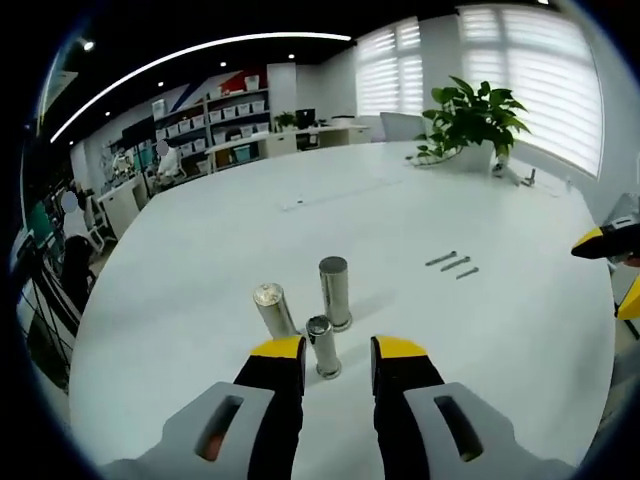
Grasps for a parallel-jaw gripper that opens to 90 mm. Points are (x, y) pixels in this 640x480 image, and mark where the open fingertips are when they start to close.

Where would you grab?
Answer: [[296, 354], [352, 345]]

